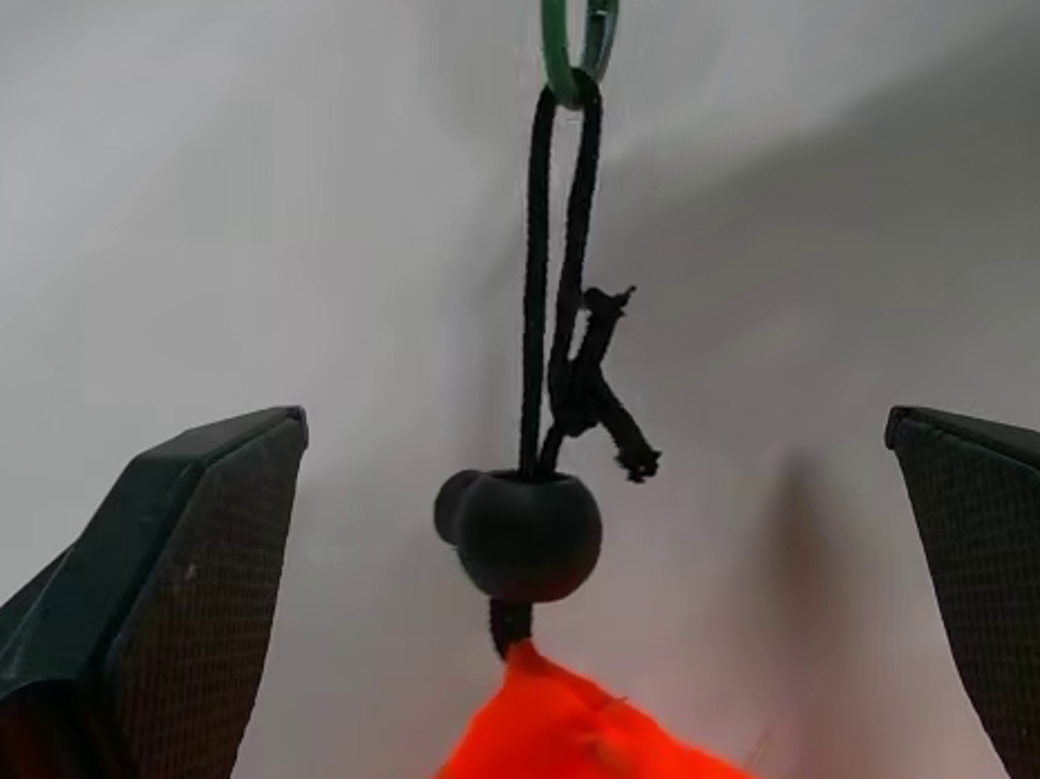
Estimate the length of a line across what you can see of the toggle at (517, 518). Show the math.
Actual span ≈ 1.5 cm
Endpoints: (517, 473), (517, 603)
Span in pixels = 603 - 473 = 130 px
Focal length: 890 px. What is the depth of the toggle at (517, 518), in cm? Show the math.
Depth = focal length * actual span / span in pixels = 890 * 1.5 / 130 = 10.3 cm
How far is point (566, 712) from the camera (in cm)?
10.5
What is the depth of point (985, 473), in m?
0.083
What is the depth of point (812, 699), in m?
0.113
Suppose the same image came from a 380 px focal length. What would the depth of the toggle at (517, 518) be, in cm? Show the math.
Depth = focal length * actual span / span in pixels = 380 * 1.5 / 130 = 4.4 cm
